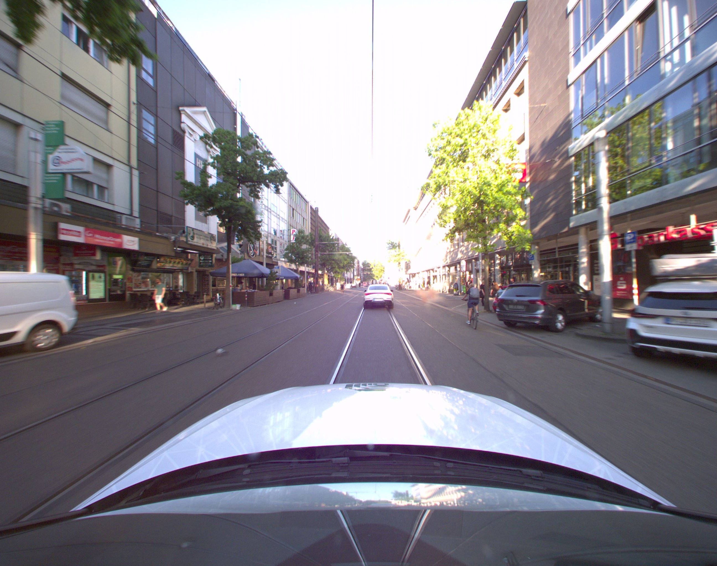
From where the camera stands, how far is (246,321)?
11144 millimetres

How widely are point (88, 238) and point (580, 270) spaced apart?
2099 centimetres

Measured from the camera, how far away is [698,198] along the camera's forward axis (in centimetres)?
870

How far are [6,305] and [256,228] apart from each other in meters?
12.0

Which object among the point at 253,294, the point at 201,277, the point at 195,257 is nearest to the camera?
the point at 253,294

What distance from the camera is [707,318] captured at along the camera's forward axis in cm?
456

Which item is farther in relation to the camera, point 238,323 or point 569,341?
point 238,323

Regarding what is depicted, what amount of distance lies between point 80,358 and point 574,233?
64.3 ft

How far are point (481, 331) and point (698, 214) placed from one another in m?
9.84

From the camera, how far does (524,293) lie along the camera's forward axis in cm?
893

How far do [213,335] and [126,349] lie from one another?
80.5 inches

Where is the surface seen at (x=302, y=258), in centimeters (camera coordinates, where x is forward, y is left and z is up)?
(3254, 738, 271)

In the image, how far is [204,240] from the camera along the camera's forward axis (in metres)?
16.9

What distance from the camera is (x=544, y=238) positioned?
1626cm

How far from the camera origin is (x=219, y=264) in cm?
2242

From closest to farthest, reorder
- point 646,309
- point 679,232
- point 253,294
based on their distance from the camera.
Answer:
point 646,309, point 679,232, point 253,294

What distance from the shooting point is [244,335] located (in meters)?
8.10

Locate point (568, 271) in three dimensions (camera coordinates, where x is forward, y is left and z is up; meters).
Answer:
(21.08, -16.07, 0.74)

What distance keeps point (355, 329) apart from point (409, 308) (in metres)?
7.90

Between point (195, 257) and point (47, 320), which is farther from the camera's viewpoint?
point (195, 257)

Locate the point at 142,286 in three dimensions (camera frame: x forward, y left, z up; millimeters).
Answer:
(15276, 12603, -262)

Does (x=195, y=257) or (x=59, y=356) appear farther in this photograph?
(x=195, y=257)

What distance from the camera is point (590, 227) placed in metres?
13.0
